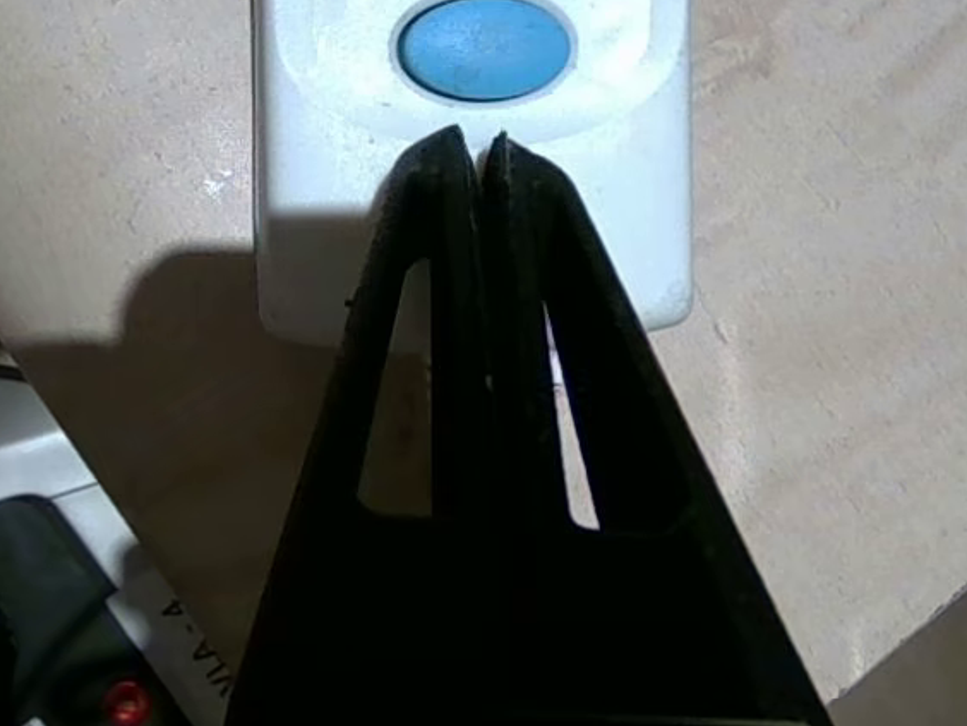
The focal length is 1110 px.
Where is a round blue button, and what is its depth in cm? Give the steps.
Position in the image: (486, 47)
Edge pixels: (396, 48), (571, 48)
Apparent size = 571 - 396 = 175 px
Actual size ~ 2.1 cm
Depth = focal length * actual size / apparent size = 1110 * 2.1 / 175 = 13.3 cm
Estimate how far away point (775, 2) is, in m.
0.179
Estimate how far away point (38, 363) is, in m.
0.161
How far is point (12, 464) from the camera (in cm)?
61.3
